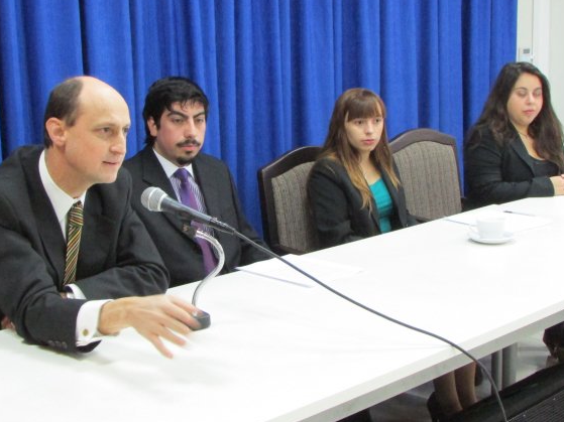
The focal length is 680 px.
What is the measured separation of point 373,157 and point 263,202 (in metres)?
0.51

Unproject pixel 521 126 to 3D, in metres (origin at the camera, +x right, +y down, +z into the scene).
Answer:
(1.04, -0.37, 2.98)

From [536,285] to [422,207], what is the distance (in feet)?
4.91

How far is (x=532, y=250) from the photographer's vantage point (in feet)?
6.00

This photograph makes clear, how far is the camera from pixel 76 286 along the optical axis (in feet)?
4.62

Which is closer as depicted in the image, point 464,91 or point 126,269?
point 126,269

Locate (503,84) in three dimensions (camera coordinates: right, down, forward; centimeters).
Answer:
(95, -55, 296)

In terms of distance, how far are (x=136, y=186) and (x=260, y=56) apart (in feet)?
3.19

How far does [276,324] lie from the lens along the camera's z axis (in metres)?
1.34

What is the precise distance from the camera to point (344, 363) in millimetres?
1143

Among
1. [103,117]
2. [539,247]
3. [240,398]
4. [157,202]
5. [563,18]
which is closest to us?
[240,398]

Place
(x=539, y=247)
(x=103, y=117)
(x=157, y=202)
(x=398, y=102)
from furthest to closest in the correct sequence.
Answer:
(x=398, y=102) > (x=539, y=247) > (x=103, y=117) > (x=157, y=202)

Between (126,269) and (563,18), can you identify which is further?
(563,18)

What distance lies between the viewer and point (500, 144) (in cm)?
290

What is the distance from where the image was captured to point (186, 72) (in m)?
2.60

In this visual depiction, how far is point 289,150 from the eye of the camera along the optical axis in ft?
8.98

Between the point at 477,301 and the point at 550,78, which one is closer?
the point at 477,301

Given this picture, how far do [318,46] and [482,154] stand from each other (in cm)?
85

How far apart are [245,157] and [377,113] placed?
0.59m

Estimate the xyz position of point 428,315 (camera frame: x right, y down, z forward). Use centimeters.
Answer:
(29, 21, 136)

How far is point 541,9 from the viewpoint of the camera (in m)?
4.19

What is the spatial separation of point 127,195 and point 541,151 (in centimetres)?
199

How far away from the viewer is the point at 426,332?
1.25 meters
